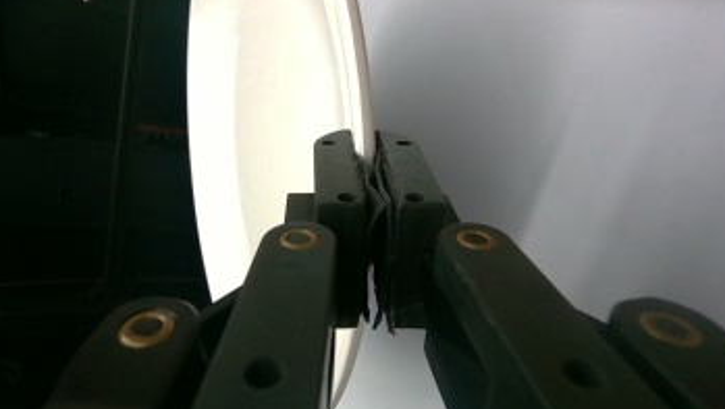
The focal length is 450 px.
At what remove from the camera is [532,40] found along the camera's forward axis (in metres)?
0.17

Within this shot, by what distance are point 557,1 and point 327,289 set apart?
0.468 ft

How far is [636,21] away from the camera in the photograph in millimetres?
135

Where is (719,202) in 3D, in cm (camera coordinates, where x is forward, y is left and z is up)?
(11.7, -8.8, 0.1)

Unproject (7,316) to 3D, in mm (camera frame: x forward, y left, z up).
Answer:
(1091, 904, -286)

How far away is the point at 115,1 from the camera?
143.4 cm

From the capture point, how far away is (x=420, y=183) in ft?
0.31

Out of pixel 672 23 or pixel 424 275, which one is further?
pixel 672 23

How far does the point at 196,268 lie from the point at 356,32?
1378mm

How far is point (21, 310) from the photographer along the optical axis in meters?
1.12

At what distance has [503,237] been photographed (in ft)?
0.26

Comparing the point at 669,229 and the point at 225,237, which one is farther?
the point at 225,237

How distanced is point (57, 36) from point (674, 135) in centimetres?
202.8

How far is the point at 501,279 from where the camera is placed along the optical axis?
0.226ft

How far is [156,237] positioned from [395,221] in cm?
137.2

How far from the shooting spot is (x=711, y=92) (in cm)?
11.9

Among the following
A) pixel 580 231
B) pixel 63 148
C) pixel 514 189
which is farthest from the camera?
pixel 63 148
